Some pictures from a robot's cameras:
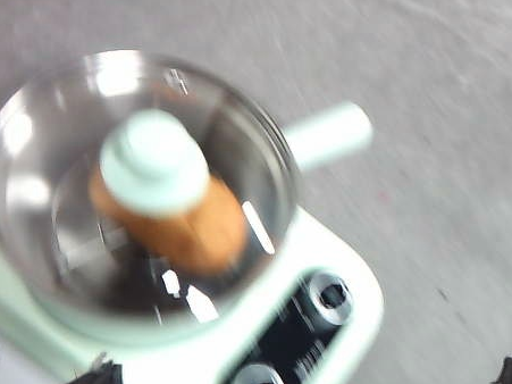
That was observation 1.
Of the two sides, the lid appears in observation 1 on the left.
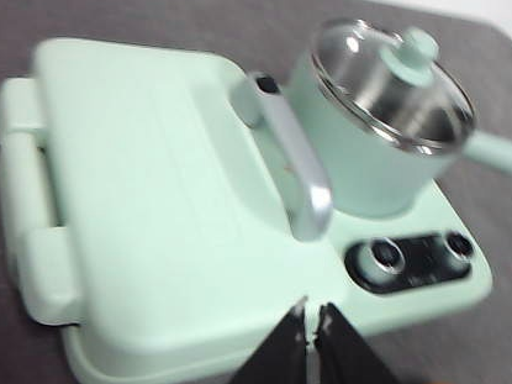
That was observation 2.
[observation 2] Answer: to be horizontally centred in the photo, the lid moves left.
